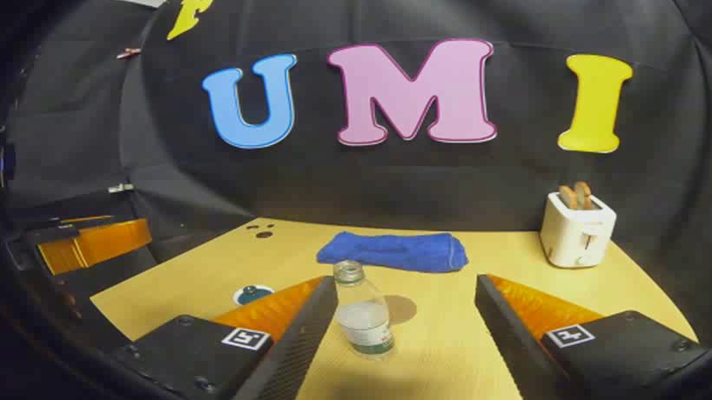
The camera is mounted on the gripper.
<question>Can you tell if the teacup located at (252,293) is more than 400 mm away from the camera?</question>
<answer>yes</answer>
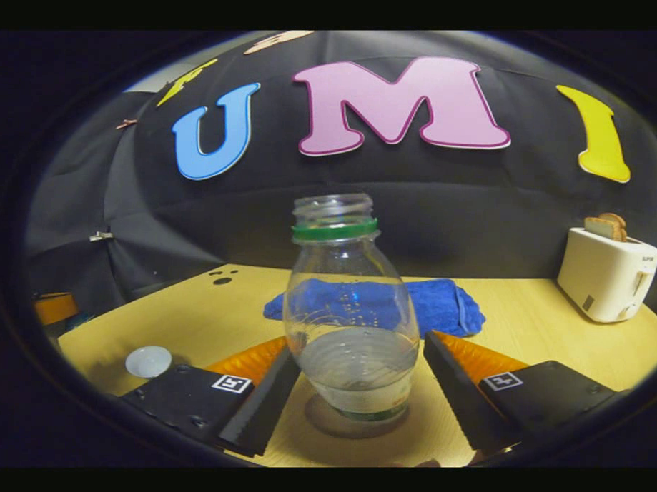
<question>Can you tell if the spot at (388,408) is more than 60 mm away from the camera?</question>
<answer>yes</answer>
